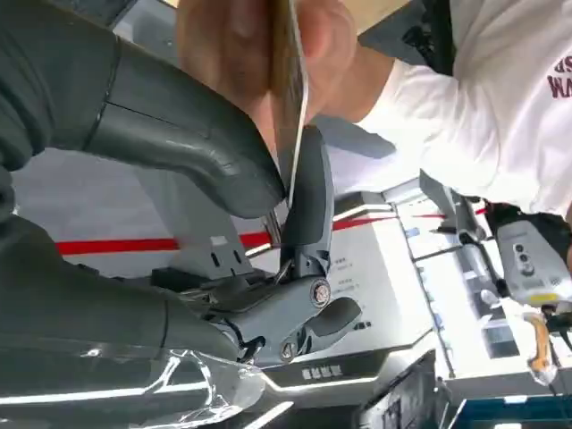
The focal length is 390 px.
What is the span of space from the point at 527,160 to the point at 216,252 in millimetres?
907

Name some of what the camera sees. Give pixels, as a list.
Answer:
- card (292, 99)

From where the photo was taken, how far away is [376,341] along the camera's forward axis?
5952mm

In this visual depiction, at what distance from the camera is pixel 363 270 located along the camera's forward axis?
614.6cm

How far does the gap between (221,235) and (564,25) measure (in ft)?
3.353

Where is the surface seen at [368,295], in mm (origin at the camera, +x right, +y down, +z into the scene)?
(1296, 1271, 6076)

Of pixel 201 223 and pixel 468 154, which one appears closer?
pixel 468 154

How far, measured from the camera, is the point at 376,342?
5.950 m

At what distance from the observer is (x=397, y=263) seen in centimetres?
620.7

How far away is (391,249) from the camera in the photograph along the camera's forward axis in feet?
20.511

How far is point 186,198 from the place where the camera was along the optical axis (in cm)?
126.5

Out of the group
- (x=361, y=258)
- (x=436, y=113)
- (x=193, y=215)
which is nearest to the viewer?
(x=436, y=113)

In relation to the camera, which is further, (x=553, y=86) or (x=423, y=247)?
(x=423, y=247)

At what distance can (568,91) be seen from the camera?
0.576 m

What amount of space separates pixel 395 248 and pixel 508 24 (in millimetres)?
5997

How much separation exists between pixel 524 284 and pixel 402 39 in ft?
4.224

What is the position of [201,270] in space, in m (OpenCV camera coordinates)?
(-0.261, 0.173, 1.191)

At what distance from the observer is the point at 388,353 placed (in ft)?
19.046
